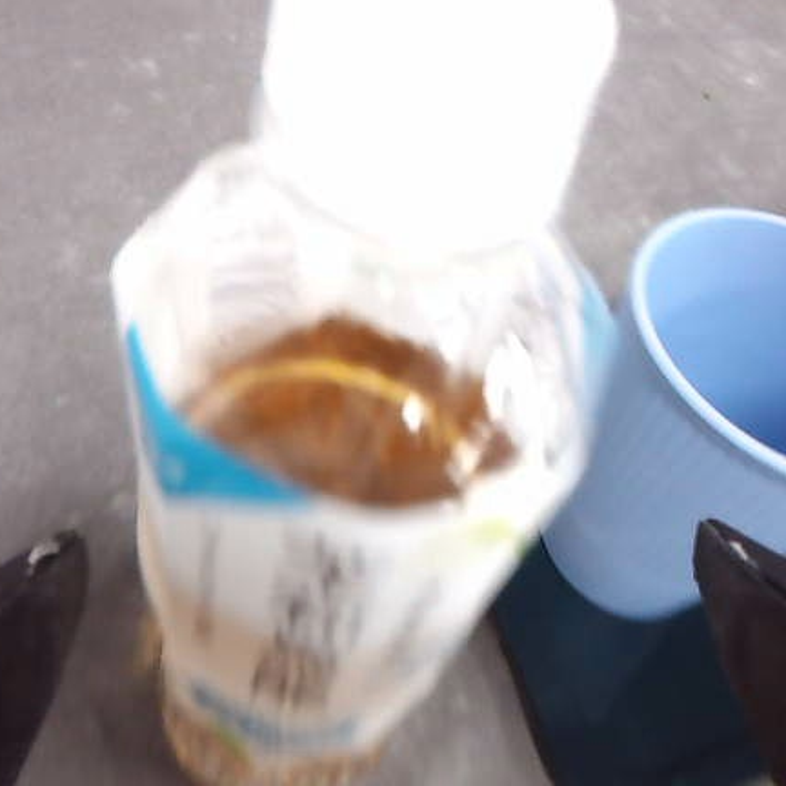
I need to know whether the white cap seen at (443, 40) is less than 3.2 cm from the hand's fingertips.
no

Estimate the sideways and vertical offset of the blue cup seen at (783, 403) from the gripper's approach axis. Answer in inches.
right: 4.4 in, down: 1.1 in

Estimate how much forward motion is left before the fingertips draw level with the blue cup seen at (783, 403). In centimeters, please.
11.7 cm

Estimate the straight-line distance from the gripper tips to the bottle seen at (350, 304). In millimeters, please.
47 mm

